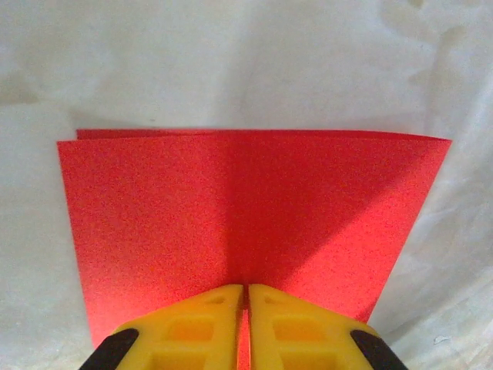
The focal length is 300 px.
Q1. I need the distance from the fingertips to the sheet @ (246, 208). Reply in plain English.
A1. Straight-line range from the fingertips to the sheet @ (246, 208): 1.3 inches.

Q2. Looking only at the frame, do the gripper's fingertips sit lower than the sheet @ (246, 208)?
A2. Yes.

